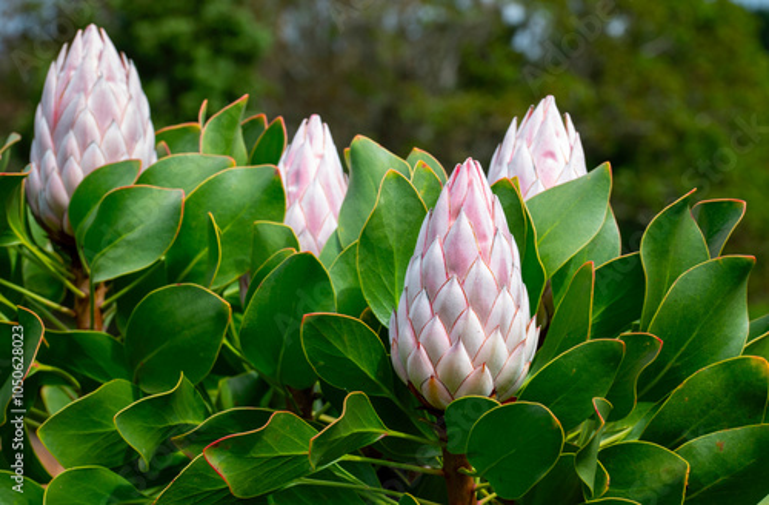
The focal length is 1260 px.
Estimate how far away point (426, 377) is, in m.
0.605
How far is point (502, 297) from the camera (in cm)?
59.5
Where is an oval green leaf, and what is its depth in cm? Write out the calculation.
Location: (389, 244)
Endpoints: (377, 317), (402, 176)
Apparent size = √((402 − 377)² + (317 − 176)²) = 143 px
True size ≈ 7.4 cm
Depth = focal length × true size / apparent size = 1260 × 7.4 / 143 = 65.2 cm
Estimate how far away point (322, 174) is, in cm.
72.3
